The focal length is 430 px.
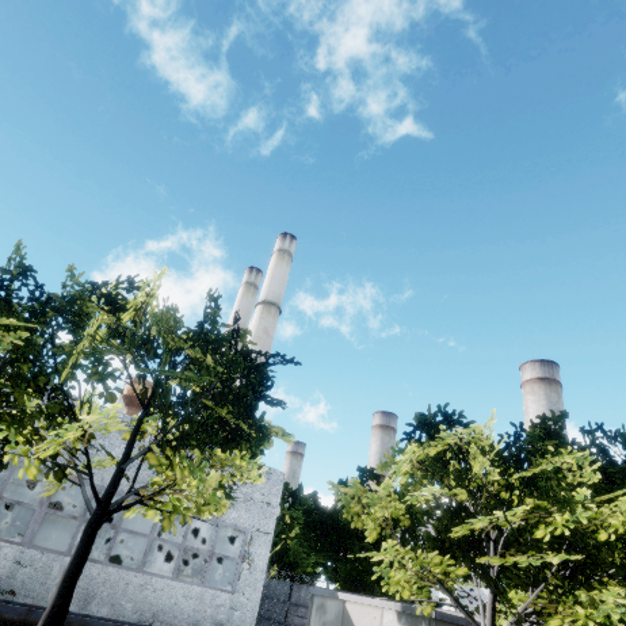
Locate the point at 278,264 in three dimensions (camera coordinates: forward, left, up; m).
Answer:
(40.51, 3.34, 4.21)

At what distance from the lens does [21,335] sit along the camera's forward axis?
26.1 ft

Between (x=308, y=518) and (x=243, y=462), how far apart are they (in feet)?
42.4

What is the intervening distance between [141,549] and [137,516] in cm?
865

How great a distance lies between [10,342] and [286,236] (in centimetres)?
3523

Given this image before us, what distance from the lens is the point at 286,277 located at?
40561 millimetres

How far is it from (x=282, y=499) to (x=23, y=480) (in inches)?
893

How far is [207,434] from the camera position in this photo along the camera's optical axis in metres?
12.7

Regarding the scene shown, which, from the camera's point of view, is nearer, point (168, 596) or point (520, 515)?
point (520, 515)

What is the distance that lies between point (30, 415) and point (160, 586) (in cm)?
1026

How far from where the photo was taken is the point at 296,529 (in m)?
30.3

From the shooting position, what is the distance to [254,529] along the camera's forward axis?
18.0 m

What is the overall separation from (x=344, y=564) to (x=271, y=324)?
20.4m

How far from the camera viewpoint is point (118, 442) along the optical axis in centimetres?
1623

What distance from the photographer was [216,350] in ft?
34.6

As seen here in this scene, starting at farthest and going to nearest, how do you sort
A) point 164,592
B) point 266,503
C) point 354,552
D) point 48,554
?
point 354,552
point 266,503
point 164,592
point 48,554

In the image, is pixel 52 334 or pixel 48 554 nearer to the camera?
pixel 52 334

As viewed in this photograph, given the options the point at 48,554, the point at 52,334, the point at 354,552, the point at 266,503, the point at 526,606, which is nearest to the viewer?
the point at 526,606

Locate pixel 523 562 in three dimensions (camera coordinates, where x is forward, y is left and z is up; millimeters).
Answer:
(7640, -3729, -4493)

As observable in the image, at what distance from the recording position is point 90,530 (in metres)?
9.71

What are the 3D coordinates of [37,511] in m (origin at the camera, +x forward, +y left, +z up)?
(13.89, 9.52, -6.89)

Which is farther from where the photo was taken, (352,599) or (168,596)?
(168,596)

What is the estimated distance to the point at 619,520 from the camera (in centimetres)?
796
